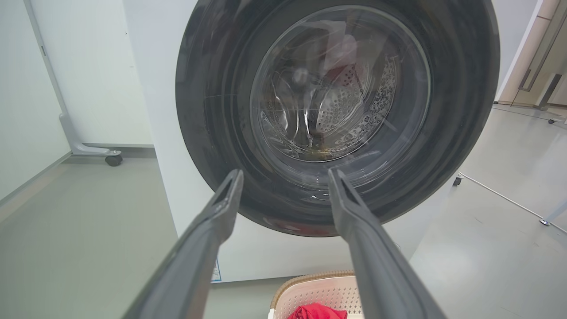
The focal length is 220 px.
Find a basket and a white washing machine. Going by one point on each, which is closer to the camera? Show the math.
Basket: at (328, 288), depth ~ 47.5 cm
White washing machine: at (300, 87), depth ~ 36.1 cm
Compare the depths: 36.1 < 47.5
Answer: white washing machine
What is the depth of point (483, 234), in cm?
84.7
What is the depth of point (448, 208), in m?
0.97
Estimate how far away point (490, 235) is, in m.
0.84
